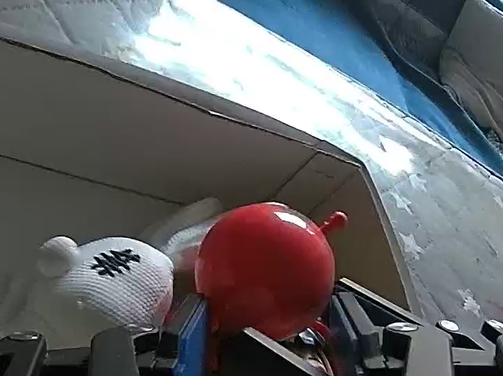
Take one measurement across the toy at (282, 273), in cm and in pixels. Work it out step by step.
Physical span ≈ 4.2 cm
Edge pixels: (196, 260), (333, 281)
Apparent span = √((333 - 196)² + (281 - 260)²) = 139 px
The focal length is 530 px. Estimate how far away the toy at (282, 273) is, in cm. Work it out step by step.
Depth = focal length · physical span / apparent span = 530 · 4.2 / 139 = 16.0 cm
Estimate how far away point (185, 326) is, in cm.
11.5
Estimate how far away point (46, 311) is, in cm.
15.7
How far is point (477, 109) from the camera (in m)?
1.782
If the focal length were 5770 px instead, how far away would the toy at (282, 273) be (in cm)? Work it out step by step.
Depth = focal length · physical span / apparent span = 5770 · 4.2 / 139 = 174.3 cm
